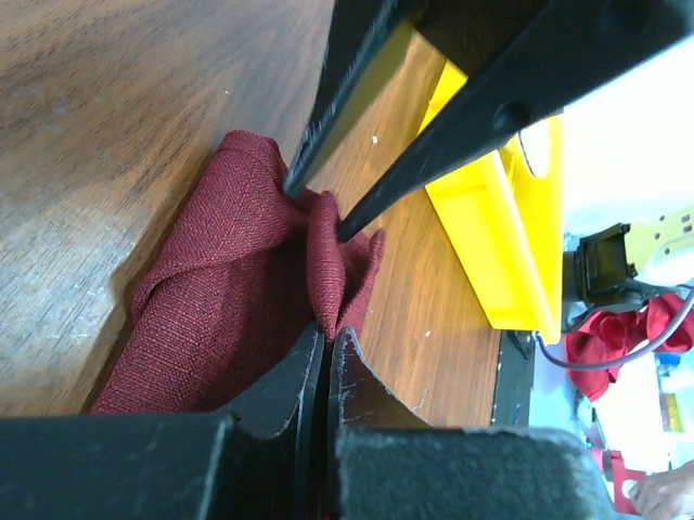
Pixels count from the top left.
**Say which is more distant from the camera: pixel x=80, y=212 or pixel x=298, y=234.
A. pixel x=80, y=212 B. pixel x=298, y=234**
B. pixel x=298, y=234

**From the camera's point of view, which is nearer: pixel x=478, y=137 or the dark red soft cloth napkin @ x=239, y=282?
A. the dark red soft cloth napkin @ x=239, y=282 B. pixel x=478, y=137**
B. pixel x=478, y=137

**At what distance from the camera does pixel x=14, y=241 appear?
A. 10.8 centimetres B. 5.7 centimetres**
A. 10.8 centimetres

